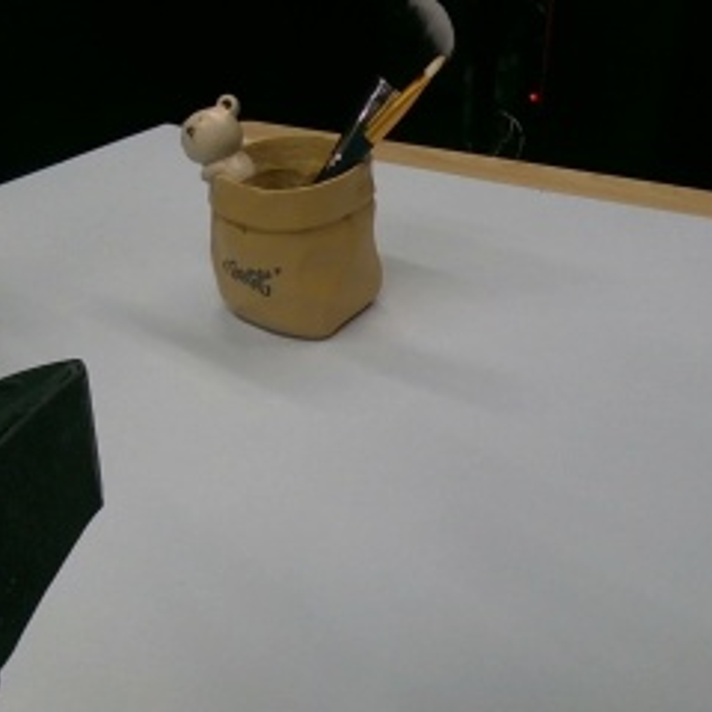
> Exceeds 4 centimetres in width: the tan pouch-shaped cup? Return a boolean.
true
> need distance the small pale figurine at (x=212, y=126) to the tan pouch-shaped cup at (x=298, y=271)
Write numbers in words.
seven centimetres
